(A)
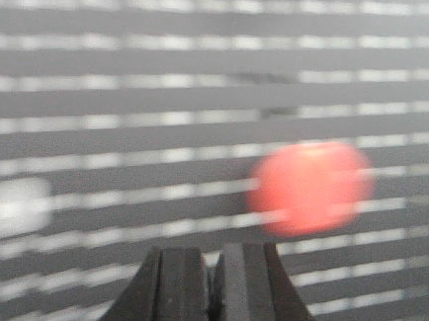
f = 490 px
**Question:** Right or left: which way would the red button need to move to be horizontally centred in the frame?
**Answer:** left

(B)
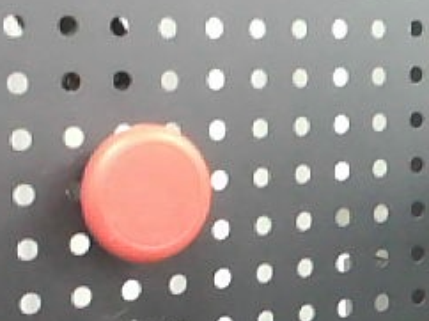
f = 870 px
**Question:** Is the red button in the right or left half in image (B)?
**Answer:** left

